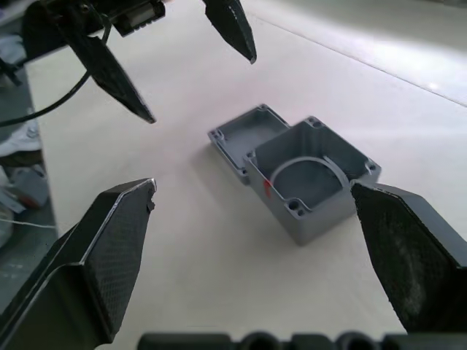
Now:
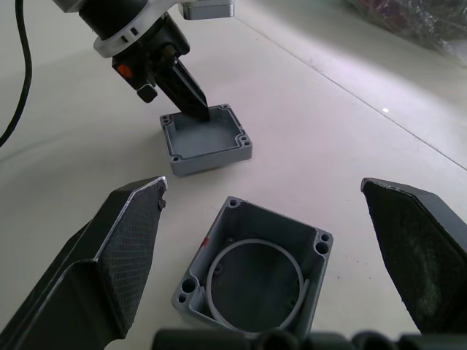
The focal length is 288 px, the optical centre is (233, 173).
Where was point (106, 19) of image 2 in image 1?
moved
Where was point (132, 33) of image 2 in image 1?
moved
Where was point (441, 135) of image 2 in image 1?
out of view
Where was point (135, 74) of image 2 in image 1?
moved
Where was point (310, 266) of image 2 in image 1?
moved
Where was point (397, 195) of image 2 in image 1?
on the gripper
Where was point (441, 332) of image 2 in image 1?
on the gripper
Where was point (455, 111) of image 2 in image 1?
out of view
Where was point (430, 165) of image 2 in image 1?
out of view
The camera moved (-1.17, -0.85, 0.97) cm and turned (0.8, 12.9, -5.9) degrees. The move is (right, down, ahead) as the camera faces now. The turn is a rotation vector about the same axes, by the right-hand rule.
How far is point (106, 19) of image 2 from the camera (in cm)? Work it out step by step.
Match in image 1: it moved, so can't triangulate
Estimated depth ≈ 19.3 cm
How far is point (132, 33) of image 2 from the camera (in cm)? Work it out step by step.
Match in image 1: it moved, so can't triangulate
Estimated depth ≈ 19.9 cm
